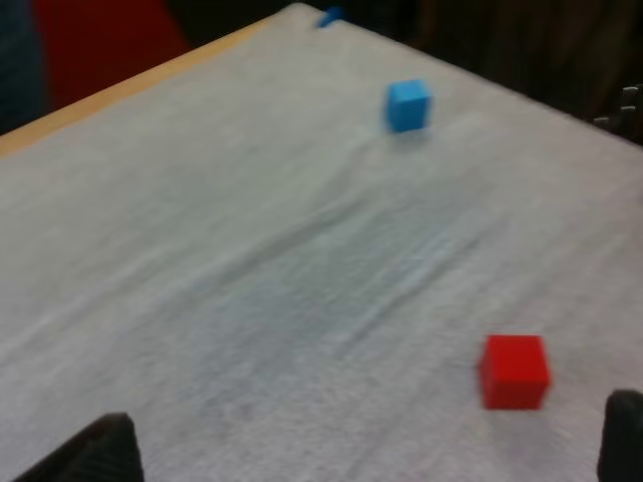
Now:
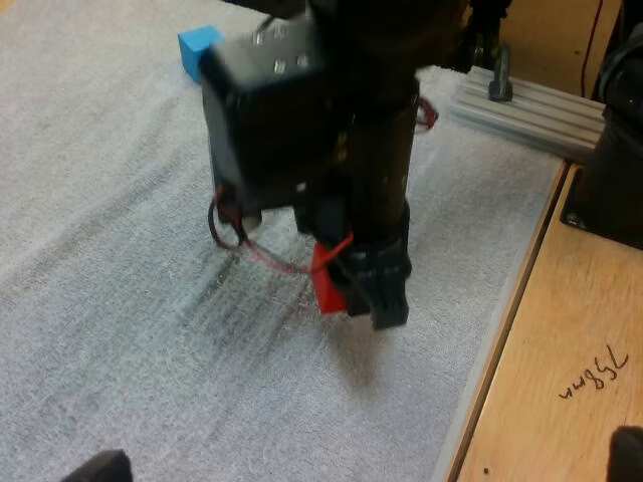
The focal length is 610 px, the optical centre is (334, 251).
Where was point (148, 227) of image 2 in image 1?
[322, 260]
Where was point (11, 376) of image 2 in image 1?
[181, 372]
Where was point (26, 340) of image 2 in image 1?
[199, 343]
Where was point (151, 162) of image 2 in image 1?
[335, 199]
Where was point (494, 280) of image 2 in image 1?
out of view
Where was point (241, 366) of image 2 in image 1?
[391, 411]
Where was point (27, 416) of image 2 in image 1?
[188, 412]
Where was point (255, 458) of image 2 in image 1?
out of view
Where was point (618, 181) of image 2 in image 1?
out of view
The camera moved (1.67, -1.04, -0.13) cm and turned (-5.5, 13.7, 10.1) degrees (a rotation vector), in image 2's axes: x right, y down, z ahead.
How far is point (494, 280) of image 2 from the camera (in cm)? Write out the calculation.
Match in image 1: out of view, so can't triangulate
Depth by eye ≈ 48.2 cm
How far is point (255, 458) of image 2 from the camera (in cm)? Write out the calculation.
Match in image 1: out of view, so can't triangulate
Depth by eye ≈ 37.0 cm
